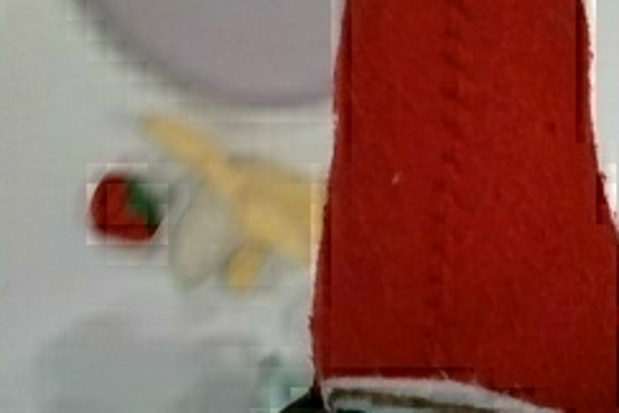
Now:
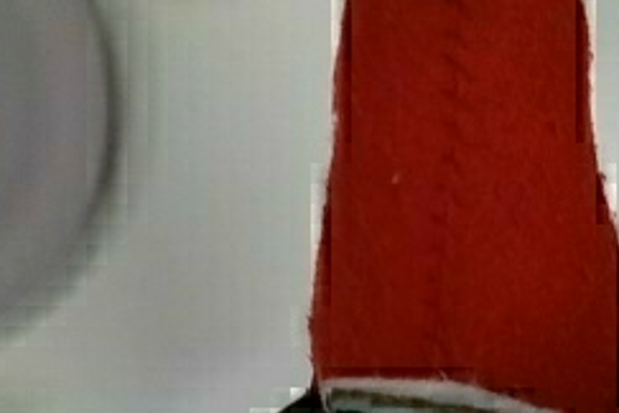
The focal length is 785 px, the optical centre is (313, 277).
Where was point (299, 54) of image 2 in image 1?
[33, 268]
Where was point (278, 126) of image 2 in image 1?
[9, 317]
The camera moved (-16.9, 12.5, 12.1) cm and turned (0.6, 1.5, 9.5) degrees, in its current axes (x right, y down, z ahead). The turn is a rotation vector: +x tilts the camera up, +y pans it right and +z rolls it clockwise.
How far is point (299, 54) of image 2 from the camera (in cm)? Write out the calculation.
In image 1: (33, 268)
Lens distortion: small
With the camera's turn undone = (33, 268) rotated by (-0.6, -1.5, -9.5) degrees = (13, 325)
Parallax in x = 13 − 299 = -286 px
Pixels from centre = 13 − 313 = -300 px
Depth = (focal length × move right − pixels from centre × move ahead) ÷ parallax = (785 × (-16.9) − (-300) × 12.1) ÷ (-286) = (-13266.5 − (-3630)) ÷ (-286) = -9636.5 ÷ (-286) = 33.7 cm
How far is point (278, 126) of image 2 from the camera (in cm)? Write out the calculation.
In image 1: (9, 317)
Lens distortion: small
With the camera's turn undone = (9, 317) rotated by (-0.6, -1.5, -9.5) degrees = (-3, 378)
Parallax in x = -3 − 278 = -281 px
Pixels from centre = -3 − 313 = -316 px
Depth = (focal length × move right − pixels from centre × move ahead) ÷ parallax = (785 × (-16.9) − (-316) × 12.1) ÷ (-281) = (-13266.5 − (-3823.6)) ÷ (-281) = -9442.9 ÷ (-281) = 33.6 cm
